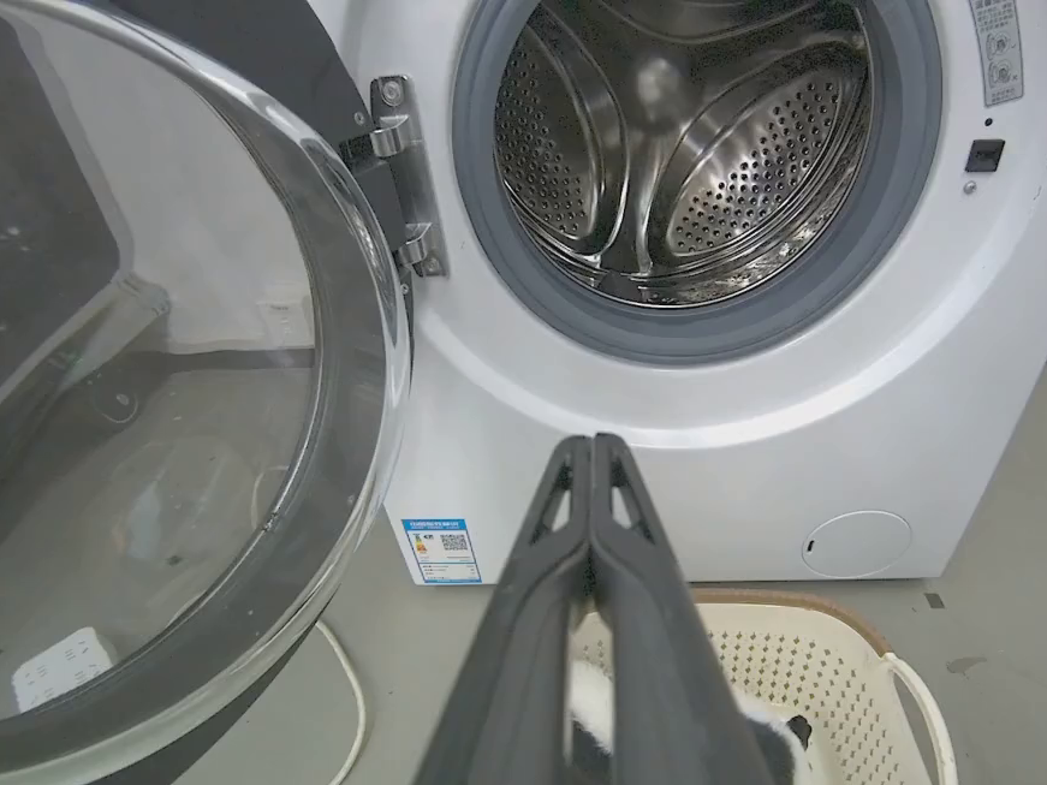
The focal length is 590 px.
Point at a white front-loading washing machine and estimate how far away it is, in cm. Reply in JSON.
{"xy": [726, 326], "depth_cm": 49.5}
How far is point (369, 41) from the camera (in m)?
0.369
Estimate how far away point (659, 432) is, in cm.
54.8
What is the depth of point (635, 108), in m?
0.717
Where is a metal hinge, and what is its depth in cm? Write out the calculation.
Pixel: (396, 118)
Edges: (384, 77), (425, 275)
Size in the image = √((425 − 384)² + (275 − 77)²) = 202 px
Physical size ≈ 13.7 cm
Distance = focal length × physical size / size in the image = 590 × 13.7 / 202 = 40.0 cm
